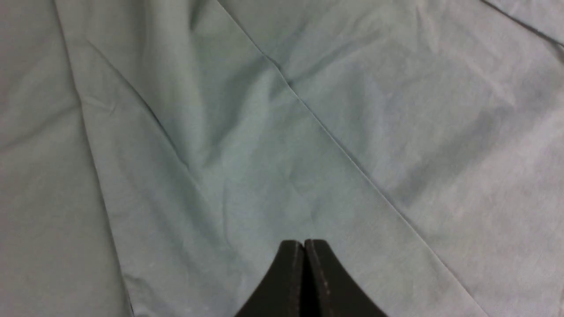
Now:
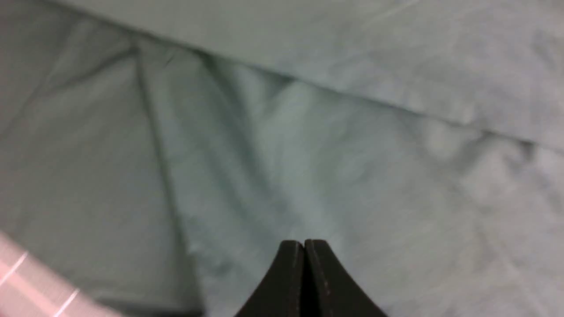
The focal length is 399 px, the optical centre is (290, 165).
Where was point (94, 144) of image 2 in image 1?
[33, 210]
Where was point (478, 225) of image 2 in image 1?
[427, 255]
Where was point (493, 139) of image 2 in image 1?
[431, 168]
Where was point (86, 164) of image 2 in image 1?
[26, 231]
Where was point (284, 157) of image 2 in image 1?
[229, 204]
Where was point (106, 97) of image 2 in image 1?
[45, 161]
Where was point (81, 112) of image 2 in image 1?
[20, 178]
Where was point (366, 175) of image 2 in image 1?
[312, 215]
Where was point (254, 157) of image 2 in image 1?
[199, 208]
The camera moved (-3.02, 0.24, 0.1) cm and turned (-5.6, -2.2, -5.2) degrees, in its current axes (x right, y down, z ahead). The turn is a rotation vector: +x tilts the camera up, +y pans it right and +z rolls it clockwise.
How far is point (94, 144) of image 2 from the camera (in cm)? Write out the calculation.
Match in image 1: (33, 210)
Lens distortion: small
Corrected for the turn = (33, 210) rotated by (5.6, 2.2, 5.2) degrees = (54, 148)
Shift in x = 54 - 94 = -40 px
Pixels from centre = 54 - 290 = -236 px
Depth = (focal length · move right - pixels from centre · move ahead) / shift = (399 · (-3.02) - (-236) · 0.1) / (-40) = (-1204.98 - (-23.6)) / (-40) = -1181.38 / (-40) = 29.5 cm
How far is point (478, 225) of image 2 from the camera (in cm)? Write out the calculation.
Match in image 1: (427, 255)
Lens distortion: small
Corrected for the turn = (427, 255) rotated by (5.6, 2.2, 5.2) degrees = (435, 228)
Shift in x = 435 - 478 = -43 px
Pixels from centre = 435 - 290 = 145 px
Depth = (focal length · move right - pixels from centre · move ahead) / shift = (399 · (-3.02) - 145 · 0.1) / (-43) = (-1204.98 - 14.5) / (-43) = -1219.48 / (-43) = 28.4 cm
